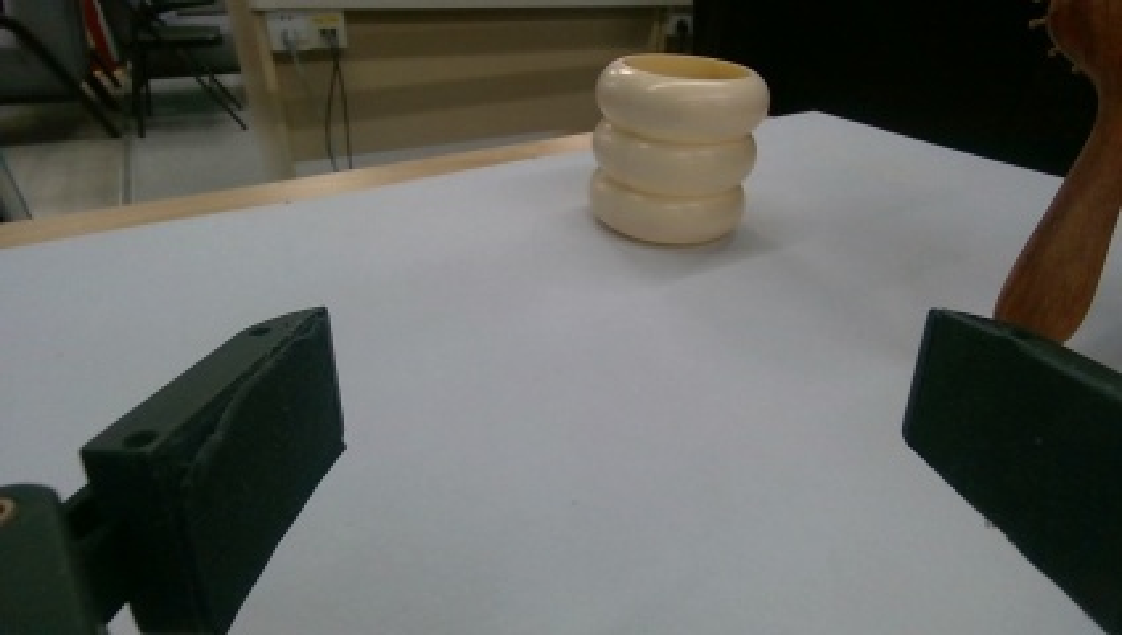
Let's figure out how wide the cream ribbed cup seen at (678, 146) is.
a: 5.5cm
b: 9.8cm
b: 9.8cm
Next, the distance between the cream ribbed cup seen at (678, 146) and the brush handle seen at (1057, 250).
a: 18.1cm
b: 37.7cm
a: 18.1cm
